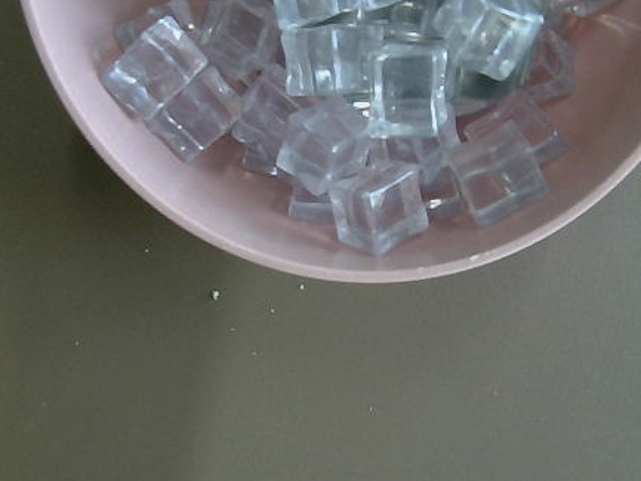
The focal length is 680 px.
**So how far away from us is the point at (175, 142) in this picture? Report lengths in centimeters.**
23.2 cm

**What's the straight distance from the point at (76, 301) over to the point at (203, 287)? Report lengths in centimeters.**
5.6 cm

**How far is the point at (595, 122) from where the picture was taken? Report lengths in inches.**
8.9 in

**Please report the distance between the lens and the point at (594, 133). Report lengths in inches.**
8.7 in

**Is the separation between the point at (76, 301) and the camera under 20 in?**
Yep

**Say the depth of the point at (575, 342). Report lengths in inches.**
11.8 in

